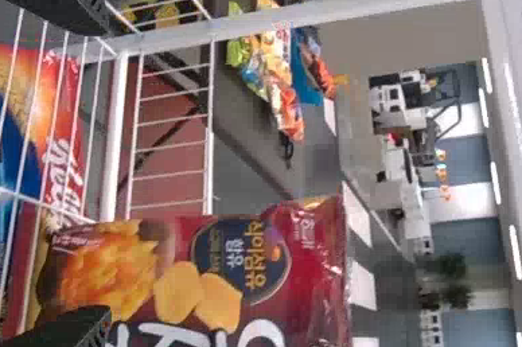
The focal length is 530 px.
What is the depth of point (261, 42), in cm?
140.6
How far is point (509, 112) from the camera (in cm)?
40.4
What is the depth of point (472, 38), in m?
2.281
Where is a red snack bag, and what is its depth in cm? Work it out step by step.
Location: (229, 304)
Edges: (40, 316), (347, 301)
Size in pixels = sqrt((347 - 40)^2 + (316 - 301)^2) = 307 px
True size: about 21.0 cm
Distance = focal length * true size / size in pixels = 530 * 21.0 / 307 = 36.3 cm
